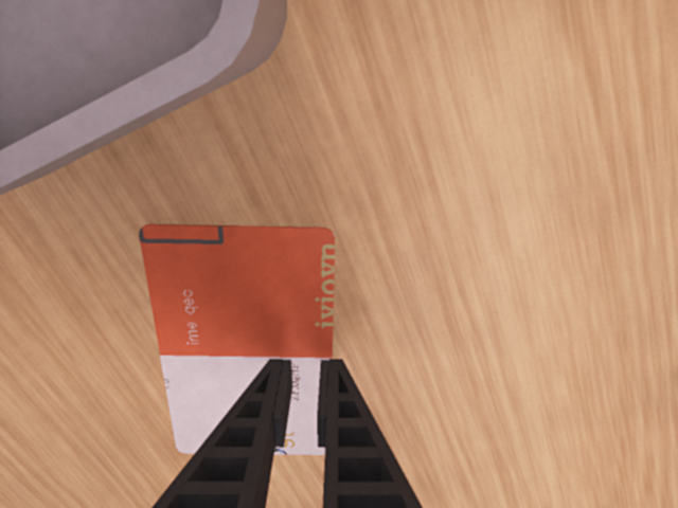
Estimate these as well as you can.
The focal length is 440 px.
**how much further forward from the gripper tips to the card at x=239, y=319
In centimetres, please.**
0.8

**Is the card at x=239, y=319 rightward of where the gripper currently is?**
no

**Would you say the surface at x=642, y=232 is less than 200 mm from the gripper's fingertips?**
yes

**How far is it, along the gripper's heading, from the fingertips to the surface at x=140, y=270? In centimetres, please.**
0.9

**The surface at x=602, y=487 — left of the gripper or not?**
no

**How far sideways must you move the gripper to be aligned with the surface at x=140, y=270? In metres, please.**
0.048 to the left

